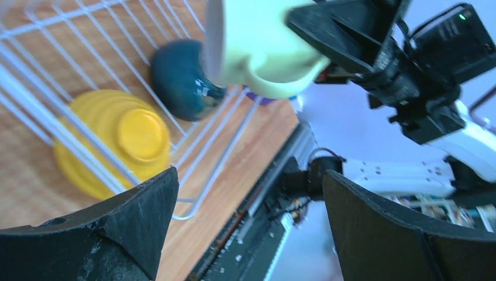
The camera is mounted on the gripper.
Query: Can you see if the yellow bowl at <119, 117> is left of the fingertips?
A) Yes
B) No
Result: A
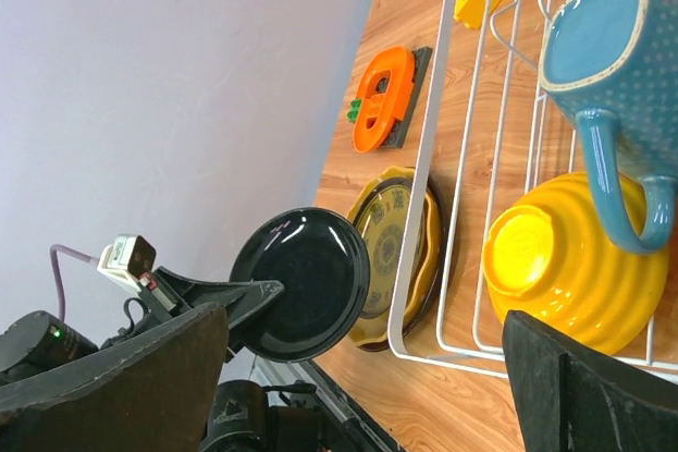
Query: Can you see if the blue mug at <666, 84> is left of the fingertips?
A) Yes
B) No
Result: B
